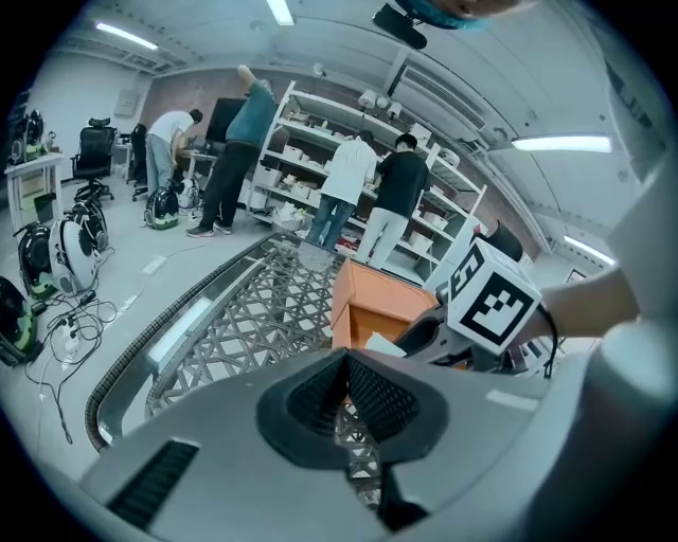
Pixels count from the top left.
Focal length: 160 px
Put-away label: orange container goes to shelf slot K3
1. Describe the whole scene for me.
A gripper is held over a table with a lattice pattern, where an orange container sits next to another device carrying a black-and-white marker cube. Behind it, several people are standing in a bright room, some of them facing tall white shelves full of items. Black and white backpack-like units with green trim and loose cables lie on the floor to the left.
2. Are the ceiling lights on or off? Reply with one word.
On
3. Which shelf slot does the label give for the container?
The label gives shelf slot K3.
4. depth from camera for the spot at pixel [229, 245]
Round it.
1.5 metres.
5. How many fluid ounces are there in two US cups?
There are 16 US fluid ounces in two US cups.
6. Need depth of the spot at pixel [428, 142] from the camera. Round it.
2.0 metres.
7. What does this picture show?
It shows a gripper's view of a workroom, with a patterned table in front and people and storage shelves in the background.
